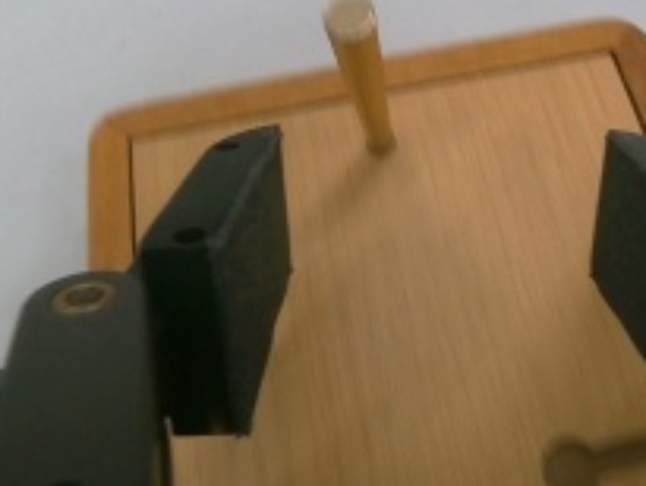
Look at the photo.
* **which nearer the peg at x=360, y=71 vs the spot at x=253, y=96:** The peg at x=360, y=71.
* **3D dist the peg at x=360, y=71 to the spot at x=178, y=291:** 0.050 m.
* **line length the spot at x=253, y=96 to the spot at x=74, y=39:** 0.065 m.
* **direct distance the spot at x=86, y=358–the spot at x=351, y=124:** 0.086 m.
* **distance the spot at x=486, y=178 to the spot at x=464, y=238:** 0.013 m.
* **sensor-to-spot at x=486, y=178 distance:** 0.133 m.
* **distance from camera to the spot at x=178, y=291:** 0.078 m.
